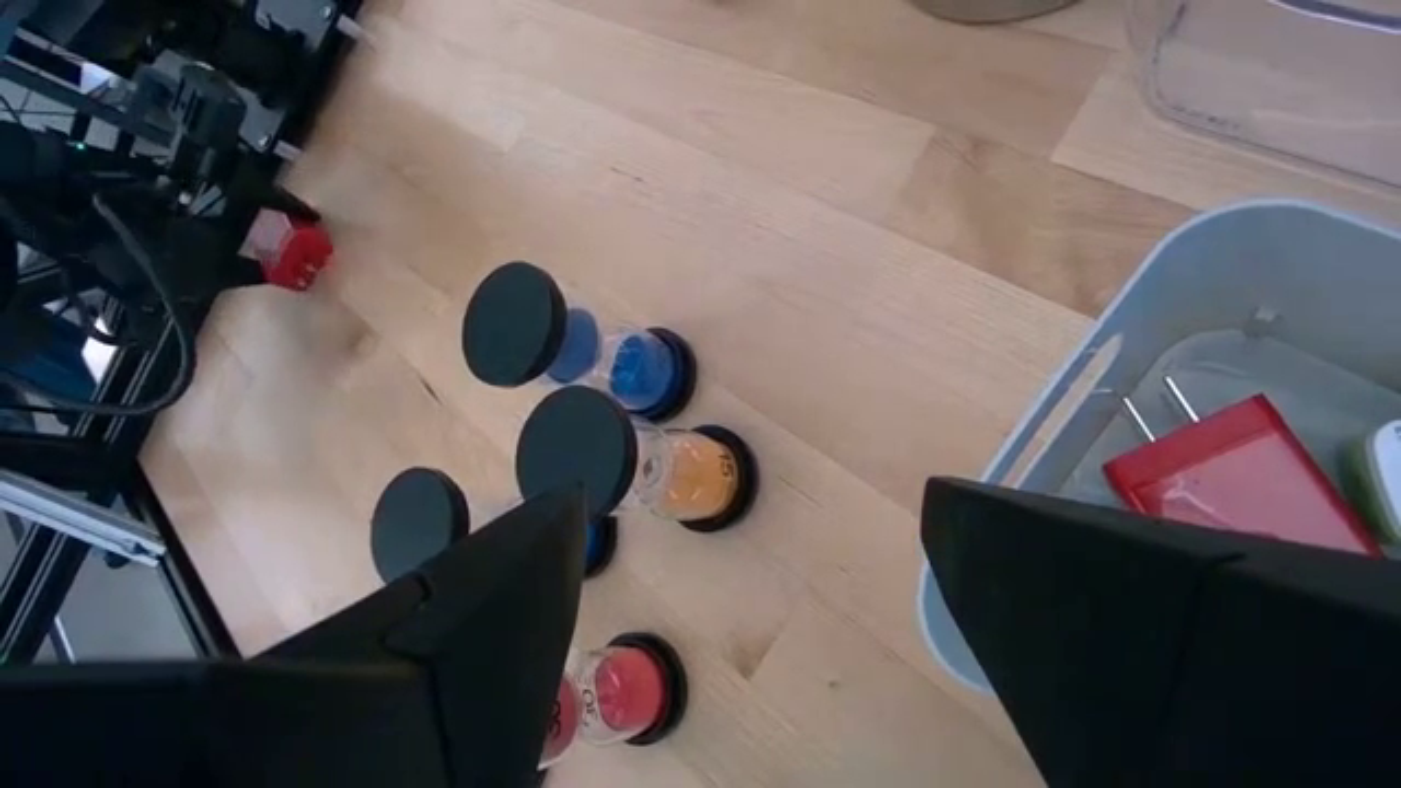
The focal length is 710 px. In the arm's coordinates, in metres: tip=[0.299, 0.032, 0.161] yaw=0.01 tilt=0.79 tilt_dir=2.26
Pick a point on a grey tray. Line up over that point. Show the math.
Grey tray: pixel (1051, 458)
Where the gripper would land: (987, 537)
Error right in the picture ≈ 0.026 m
Error up in the picture ≈ 0.023 m
Picture right, in the arm's axes = (cos(yaw), sin(yaw)) = (cos(0.01), sin(0.01)) = (1.000, 0.010)
Picture up, in the arm's axes = (-sin(yaw), cos(yaw)) = (-0.010, 1.000)
Move = error right × picture right + error up × picture up = 0.026 × (1.000, 0.010) + 0.023 × (-0.010, 1.000) = (0.026, 0.023) m
Goal = tip + move = (0.299, 0.032) + (0.026, 0.023) = (0.325, 0.055) m
Distance to move = √(0.026² + 0.023²) = 0.035 m
Already lined up (within 0.02 m)? 0.035 ≥ 0.02, so no
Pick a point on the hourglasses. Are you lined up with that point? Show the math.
Hourglasses: pixel (655, 473)
Where the gripper would land: (987, 537)
Error right in the picture ≈ -0.096 m
Error up in the picture ≈ 0.022 m
Picture right, in the arm's axes = (cos(yaw), sin(yaw)) = (cos(0.01), sin(0.01)) = (1.000, 0.010)
Picture up, in the arm's axes = (-sin(yaw), cos(yaw)) = (-0.010, 1.000)
Move = error right × picture right + error up × picture up = -0.096 × (1.000, 0.010) + 0.022 × (-0.010, 1.000) = (-0.096, 0.021) m
Goal = tip + move = (0.299, 0.032) + (-0.096, 0.021) = (0.203, 0.053) m
Distance to move = √((-0.096)² + 0.021²) = 0.098 m
Lined up (within 0.02 m)? 0.098 ≥ 0.02, so no
